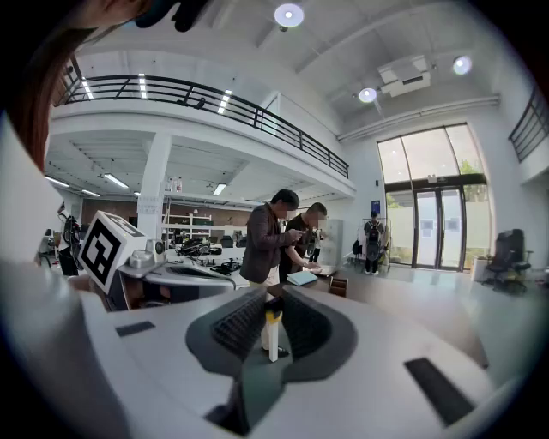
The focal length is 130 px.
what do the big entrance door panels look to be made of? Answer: glass with dark frames
Kindly provide the distance between pixel column 243, row 204 and the spot seen at column 273, row 330. Answer: ~174 cm
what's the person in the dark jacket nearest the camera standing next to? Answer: another person
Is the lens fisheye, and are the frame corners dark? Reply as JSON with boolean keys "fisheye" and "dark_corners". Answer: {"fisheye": true, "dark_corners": true}
